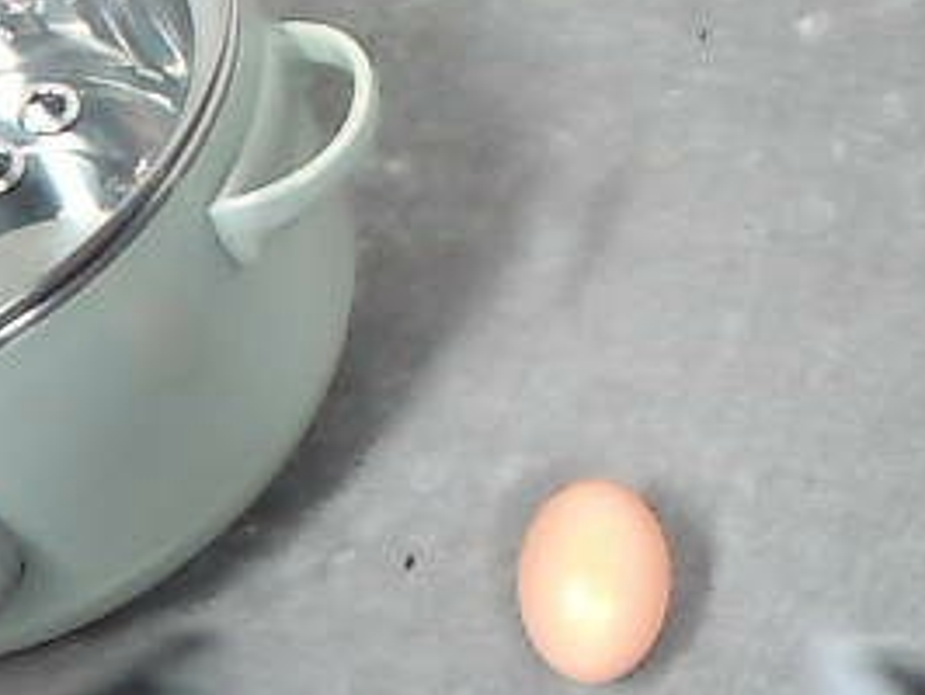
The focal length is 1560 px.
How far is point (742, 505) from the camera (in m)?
0.463
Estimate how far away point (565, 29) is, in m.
0.595
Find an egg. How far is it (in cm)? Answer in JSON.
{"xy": [599, 575], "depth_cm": 41.8}
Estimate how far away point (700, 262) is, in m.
0.519
